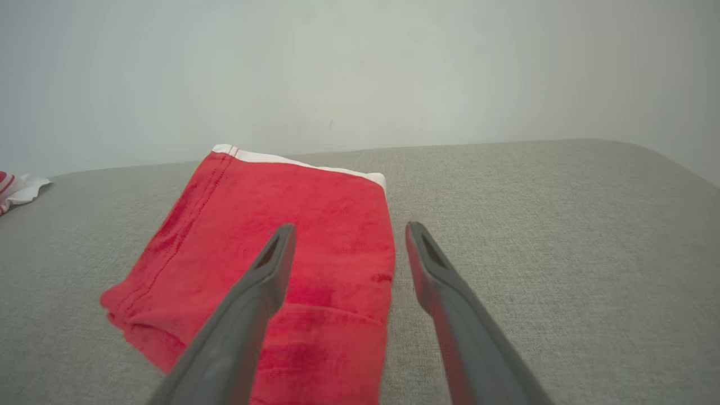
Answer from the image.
Depth reading at the spot at [651, 97]? In millimetres, please. Just the number. 451
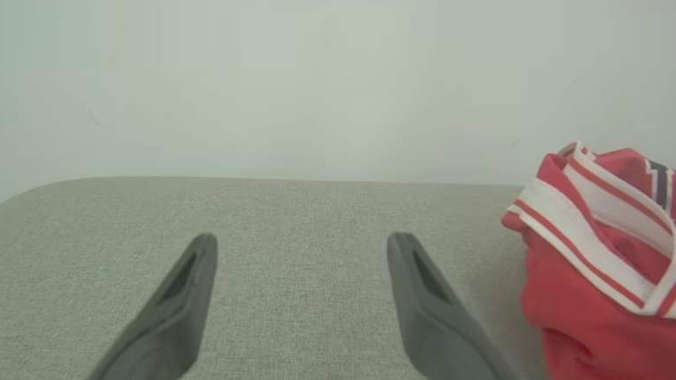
Depth reading at the spot at [416, 181]? In millimetres, please. Just the number. 628
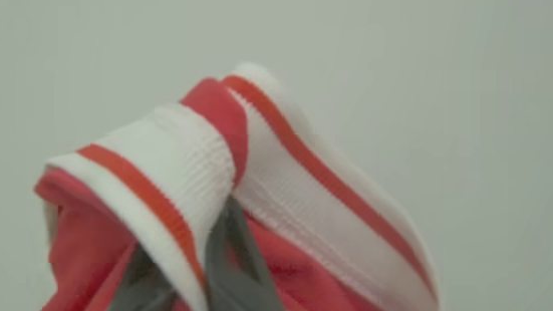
Depth reading at the spot at [540, 34]? In millimetres, please. Just the number. 504
